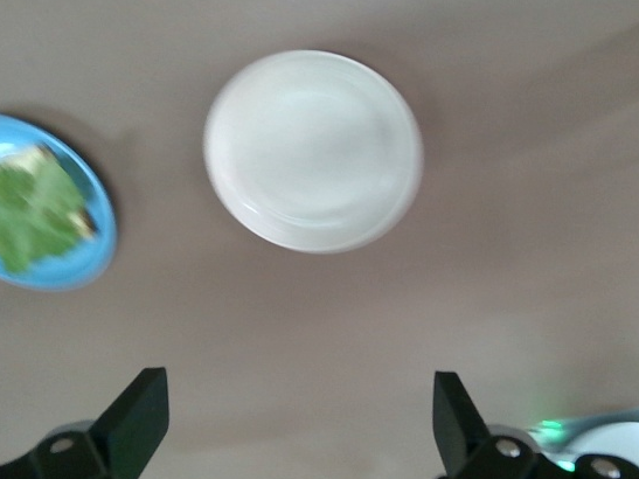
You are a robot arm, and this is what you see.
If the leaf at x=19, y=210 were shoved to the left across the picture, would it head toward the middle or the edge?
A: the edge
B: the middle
A
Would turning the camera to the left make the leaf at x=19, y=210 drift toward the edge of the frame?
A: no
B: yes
A
